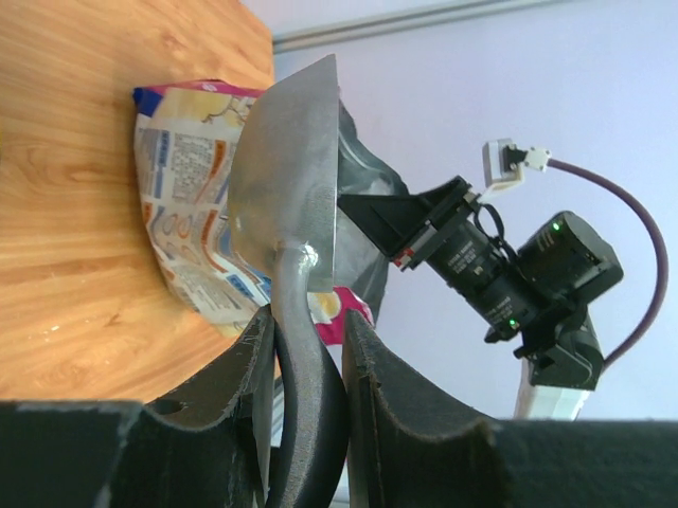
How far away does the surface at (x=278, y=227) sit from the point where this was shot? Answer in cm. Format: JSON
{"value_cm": 15.5}
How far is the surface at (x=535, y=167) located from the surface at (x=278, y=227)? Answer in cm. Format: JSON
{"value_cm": 33.1}
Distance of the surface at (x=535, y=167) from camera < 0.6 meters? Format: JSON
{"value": true}
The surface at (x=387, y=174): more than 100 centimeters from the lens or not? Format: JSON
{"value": false}
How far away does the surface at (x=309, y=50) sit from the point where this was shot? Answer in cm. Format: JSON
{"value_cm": 97.5}
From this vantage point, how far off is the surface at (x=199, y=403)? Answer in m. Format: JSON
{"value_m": 0.070}
